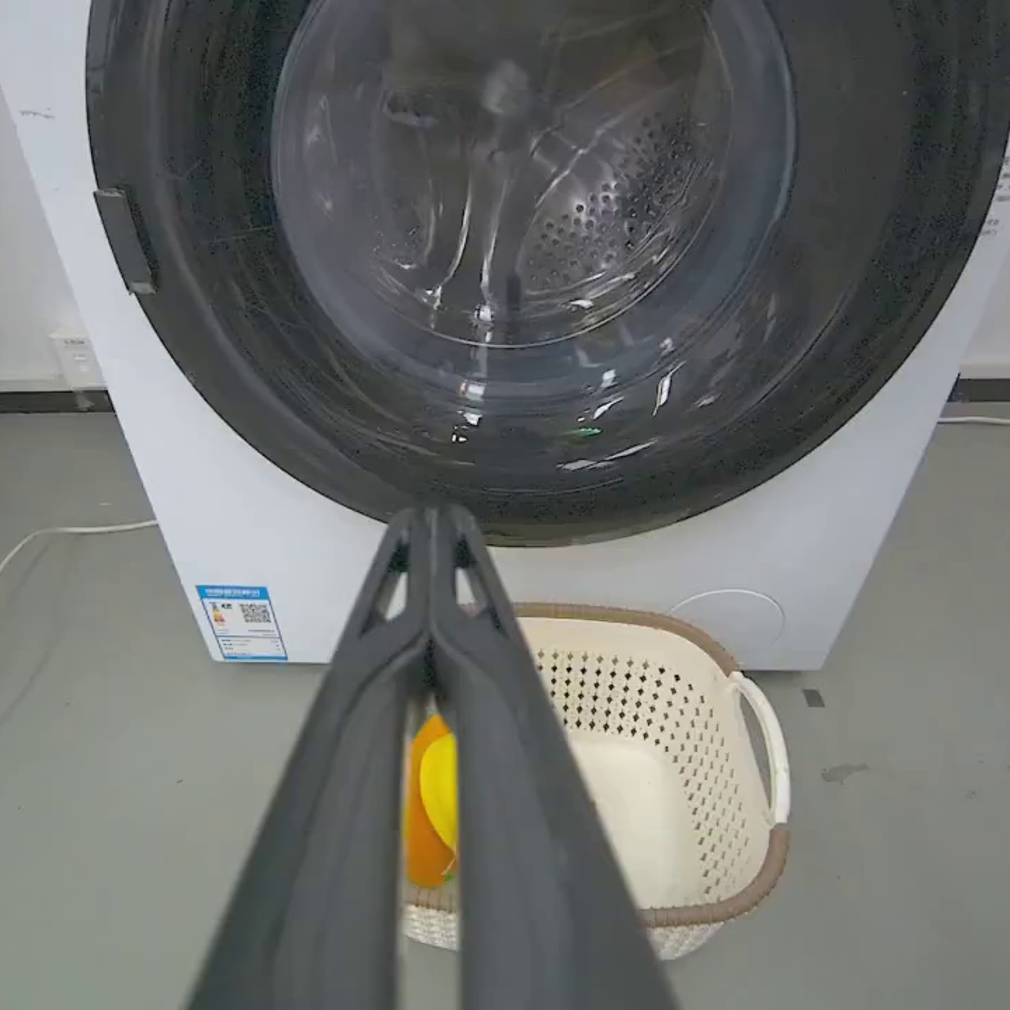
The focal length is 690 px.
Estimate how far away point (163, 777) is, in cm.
64.9
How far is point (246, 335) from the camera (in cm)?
44.7
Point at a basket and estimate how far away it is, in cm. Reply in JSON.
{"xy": [645, 682], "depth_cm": 59.7}
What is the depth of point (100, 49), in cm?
35.0
